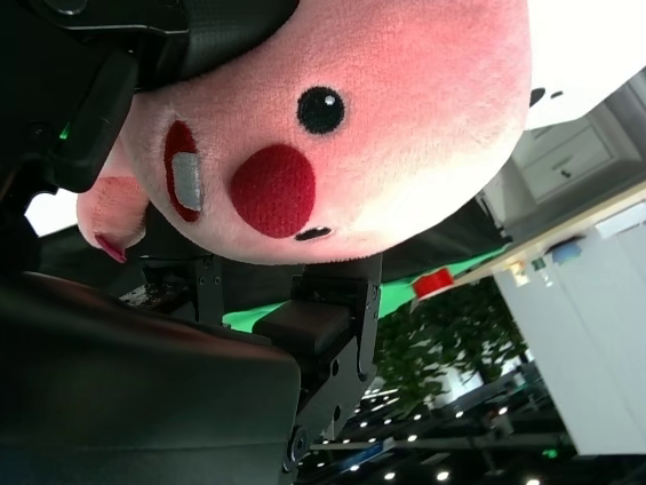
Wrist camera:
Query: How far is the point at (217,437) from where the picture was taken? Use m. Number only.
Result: 0.07
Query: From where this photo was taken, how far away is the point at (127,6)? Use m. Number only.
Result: 0.07
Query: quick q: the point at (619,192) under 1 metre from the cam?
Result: No
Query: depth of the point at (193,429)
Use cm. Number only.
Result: 7
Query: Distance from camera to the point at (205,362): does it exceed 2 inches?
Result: Yes
